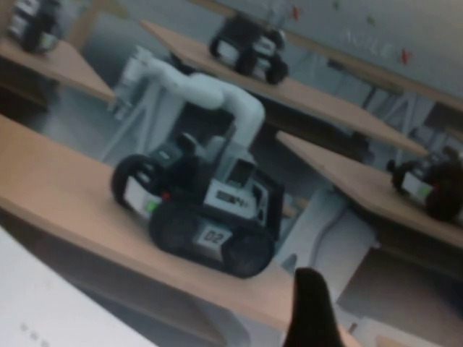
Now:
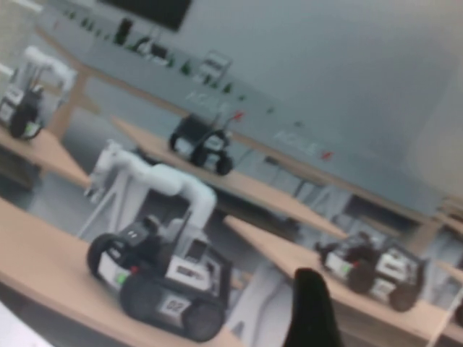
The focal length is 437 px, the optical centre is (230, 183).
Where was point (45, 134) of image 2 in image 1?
[64, 46]
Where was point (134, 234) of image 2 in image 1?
[167, 155]
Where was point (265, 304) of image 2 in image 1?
[322, 235]
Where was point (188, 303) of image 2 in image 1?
[229, 233]
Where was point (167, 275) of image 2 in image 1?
[205, 202]
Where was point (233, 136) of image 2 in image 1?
[287, 38]
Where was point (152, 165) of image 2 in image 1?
[189, 74]
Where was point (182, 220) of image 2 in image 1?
[224, 138]
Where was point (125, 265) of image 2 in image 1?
[155, 191]
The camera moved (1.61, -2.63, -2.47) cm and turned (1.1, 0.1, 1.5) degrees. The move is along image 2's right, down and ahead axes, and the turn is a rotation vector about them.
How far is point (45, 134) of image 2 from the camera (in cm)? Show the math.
Same point in image 1: (64, 46)
Lens distortion: small
Without the rotation = (64, 46) rotated by (-1.1, -0.1, -1.5) degrees = (61, 59)
Shift in y = 59 − 134 = -75 px
Pixels from centre = 59 − 183 = -124 px
Depth = (focal length × move down − pixels from centre × move ahead) / shift = (437 × (-2.63) − (-124) × (-2.47)) / (-75) = (-1149.31 − 306.28) / (-75) = -1455.59 / (-75) = 19.4 cm
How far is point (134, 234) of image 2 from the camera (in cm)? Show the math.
Same point in image 1: (167, 155)
Lens distortion: small
Without the rotation = (167, 155) rotated by (-1.1, -0.1, -1.5) degrees = (166, 165)
Shift in y = 165 − 234 = -69 px
Pixels from centre = 165 − 183 = -18 px
Depth = (focal length × move down − pixels from centre × move ahead) / shift = (437 × (-2.63) − (-18) × (-2.47)) / (-69) = (-1149.31 − 44.46) / (-69) = -1193.77 / (-69) = 17.3 cm
